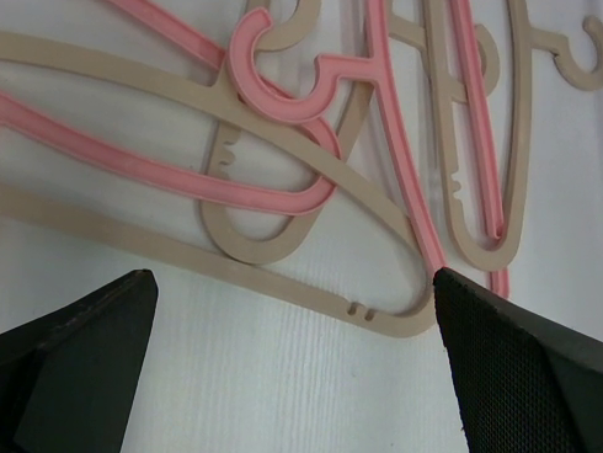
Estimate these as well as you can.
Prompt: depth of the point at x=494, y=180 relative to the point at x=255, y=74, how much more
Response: 106 mm.

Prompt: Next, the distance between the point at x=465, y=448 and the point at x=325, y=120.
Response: 277 mm.

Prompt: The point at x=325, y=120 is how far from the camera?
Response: 357 mm.

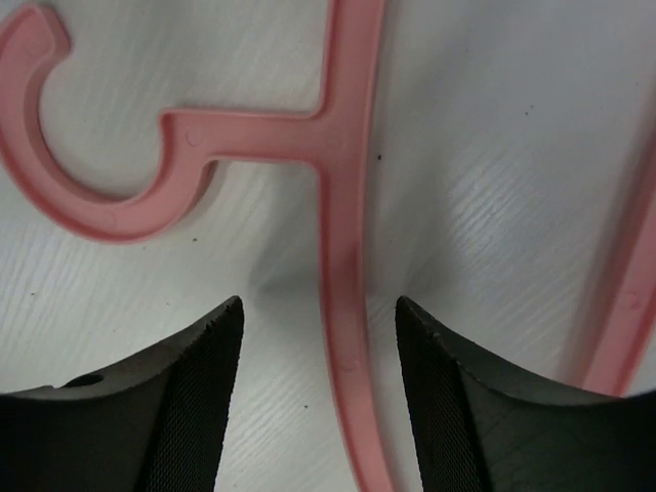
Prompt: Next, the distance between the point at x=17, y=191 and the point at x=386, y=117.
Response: 137 mm.

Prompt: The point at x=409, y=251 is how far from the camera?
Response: 139 mm.

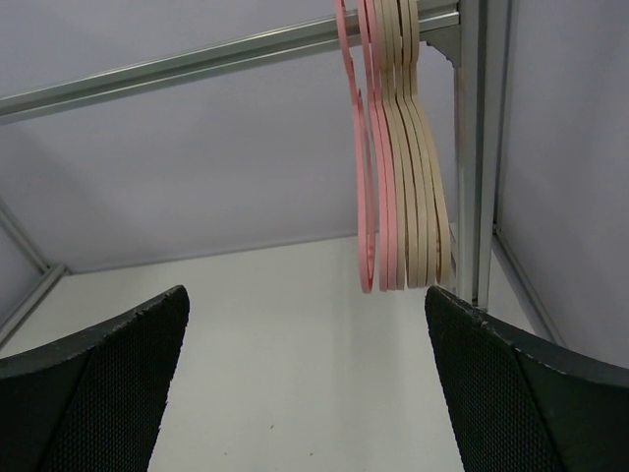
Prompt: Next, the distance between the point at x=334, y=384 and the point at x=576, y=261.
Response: 400 mm.

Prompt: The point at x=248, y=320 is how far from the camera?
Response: 773 mm.

